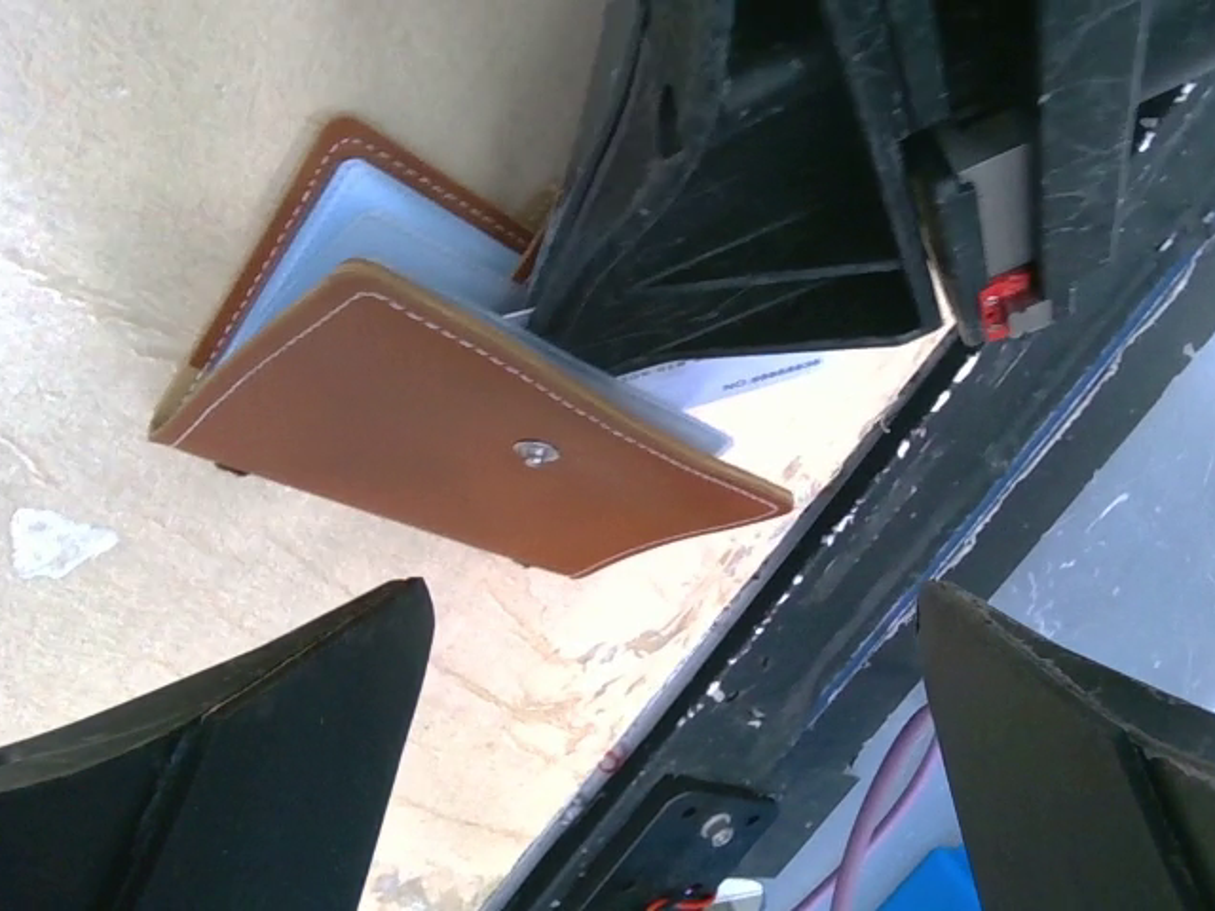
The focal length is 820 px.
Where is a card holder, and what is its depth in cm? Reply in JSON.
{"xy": [384, 403], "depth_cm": 14.5}
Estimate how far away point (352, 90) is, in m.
0.151
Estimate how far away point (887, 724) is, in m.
0.367
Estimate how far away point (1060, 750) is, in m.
0.088
